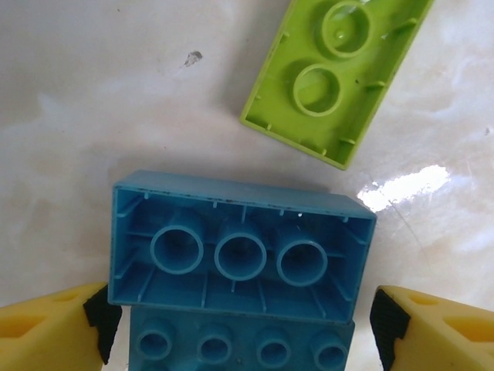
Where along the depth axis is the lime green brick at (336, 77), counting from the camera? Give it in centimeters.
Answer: 7.9 centimeters
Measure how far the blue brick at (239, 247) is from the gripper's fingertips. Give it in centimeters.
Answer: 2.0 centimeters
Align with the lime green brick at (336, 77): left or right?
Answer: Right
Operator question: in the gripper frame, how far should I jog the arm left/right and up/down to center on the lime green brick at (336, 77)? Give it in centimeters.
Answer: Right: 2.4 centimeters, then up: 6.3 centimeters
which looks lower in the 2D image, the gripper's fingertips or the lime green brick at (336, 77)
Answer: The gripper's fingertips
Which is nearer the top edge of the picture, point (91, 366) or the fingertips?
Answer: The fingertips
